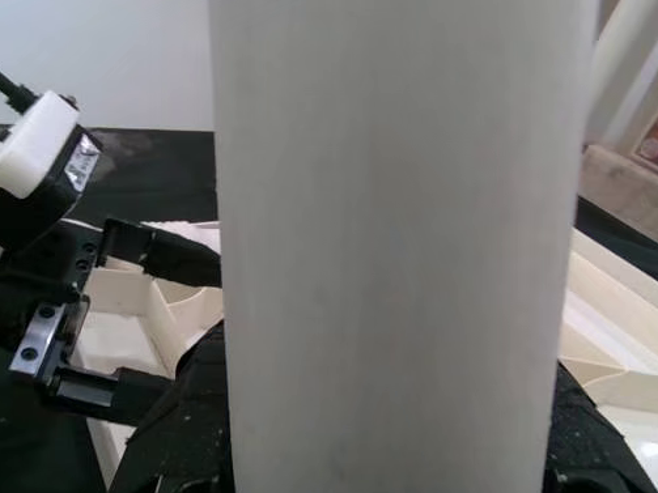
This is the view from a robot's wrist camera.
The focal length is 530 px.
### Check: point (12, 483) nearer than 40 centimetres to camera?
Yes.

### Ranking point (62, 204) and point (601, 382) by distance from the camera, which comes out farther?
point (601, 382)

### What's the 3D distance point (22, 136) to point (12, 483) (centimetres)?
15.4

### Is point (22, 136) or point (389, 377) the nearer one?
point (389, 377)

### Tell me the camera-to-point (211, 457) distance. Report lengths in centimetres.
5.9

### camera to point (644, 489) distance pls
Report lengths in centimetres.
6.1

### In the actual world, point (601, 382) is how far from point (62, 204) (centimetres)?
32.0

